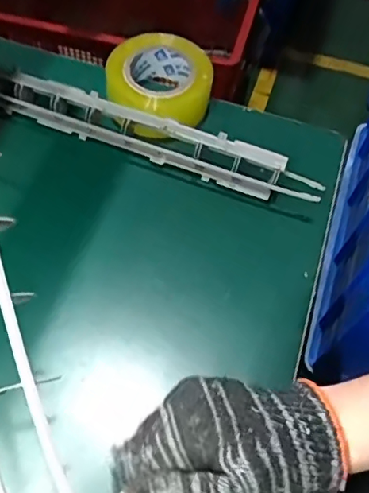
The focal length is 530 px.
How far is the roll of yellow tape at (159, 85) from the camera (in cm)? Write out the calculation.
Endpoints: (105, 85), (212, 85)
Real size ≈ 13.0 cm
Size in pixels = 212 - 105 = 107 px
Depth = focal length * real size / size in pixels = 530 * 13.0 / 107 = 64.4 cm
